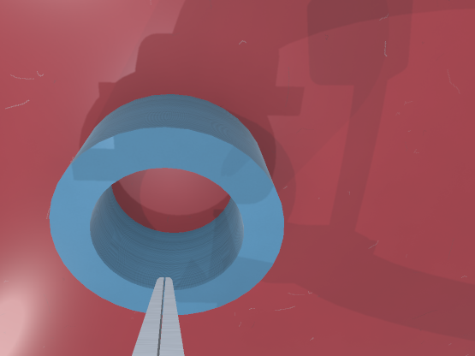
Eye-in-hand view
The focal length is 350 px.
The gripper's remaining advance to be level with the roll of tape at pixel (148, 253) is 5 cm.
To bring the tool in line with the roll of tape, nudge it left.
